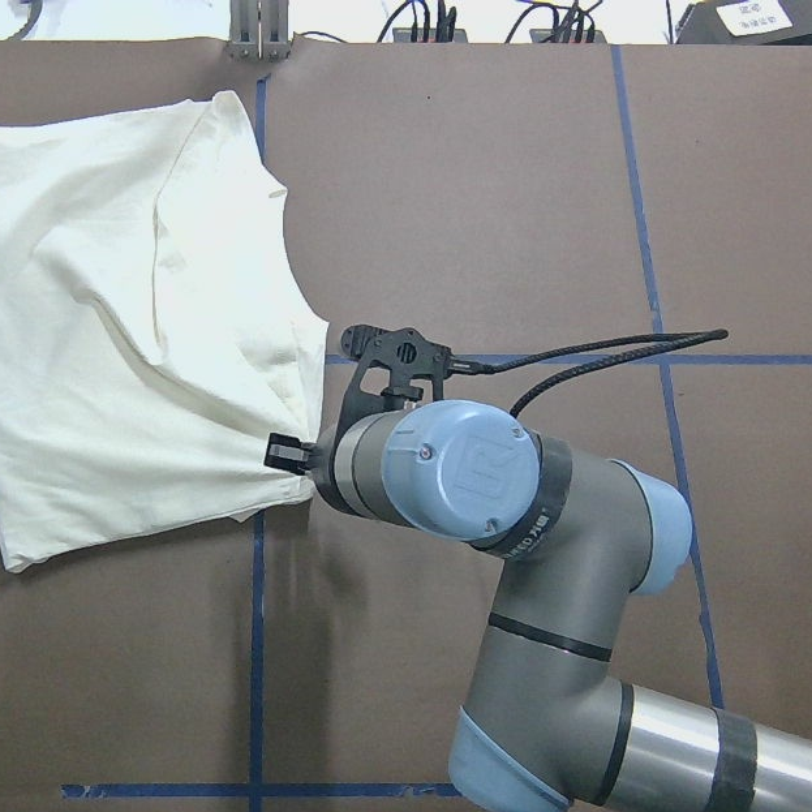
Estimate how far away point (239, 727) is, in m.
0.773
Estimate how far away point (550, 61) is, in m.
1.034
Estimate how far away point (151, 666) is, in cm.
79.2
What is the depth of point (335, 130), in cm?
99.8
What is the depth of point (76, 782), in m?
0.758
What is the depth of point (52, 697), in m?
0.786
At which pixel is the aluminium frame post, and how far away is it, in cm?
(257, 29), 99.0 cm
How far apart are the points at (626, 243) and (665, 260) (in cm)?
4.3
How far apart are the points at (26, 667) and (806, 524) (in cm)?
72.1
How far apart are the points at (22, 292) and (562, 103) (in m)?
0.627
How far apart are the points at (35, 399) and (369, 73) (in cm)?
53.1
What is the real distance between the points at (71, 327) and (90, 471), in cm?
15.7
